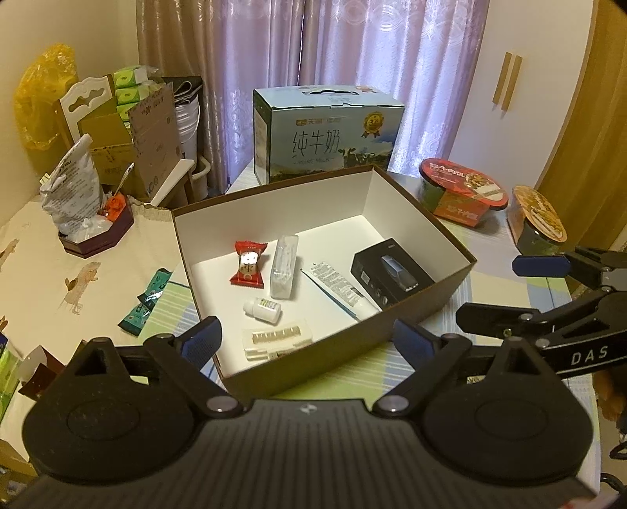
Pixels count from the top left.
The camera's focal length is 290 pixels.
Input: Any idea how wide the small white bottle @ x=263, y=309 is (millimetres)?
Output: 32 millimetres
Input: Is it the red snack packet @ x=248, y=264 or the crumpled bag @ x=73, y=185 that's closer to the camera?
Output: the red snack packet
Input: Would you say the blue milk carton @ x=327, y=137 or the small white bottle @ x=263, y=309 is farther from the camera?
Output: the blue milk carton
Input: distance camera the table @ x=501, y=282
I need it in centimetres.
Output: 47.5 centimetres
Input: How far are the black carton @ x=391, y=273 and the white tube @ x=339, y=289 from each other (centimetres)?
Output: 7.9 centimetres
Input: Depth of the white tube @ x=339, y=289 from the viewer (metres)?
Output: 0.420 metres
